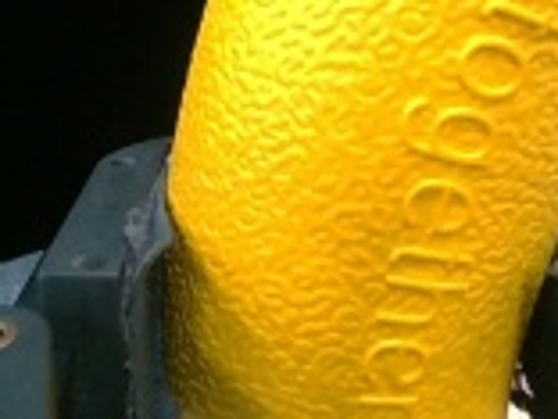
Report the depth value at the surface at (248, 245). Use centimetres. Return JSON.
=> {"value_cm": 7.5}
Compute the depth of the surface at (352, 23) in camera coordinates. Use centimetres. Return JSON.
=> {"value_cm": 6.6}
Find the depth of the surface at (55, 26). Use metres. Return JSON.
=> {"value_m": 1.156}
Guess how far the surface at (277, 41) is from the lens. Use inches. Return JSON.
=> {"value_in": 2.7}
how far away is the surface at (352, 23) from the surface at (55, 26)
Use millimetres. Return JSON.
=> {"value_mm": 1173}
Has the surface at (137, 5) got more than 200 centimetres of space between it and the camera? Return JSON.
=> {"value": false}
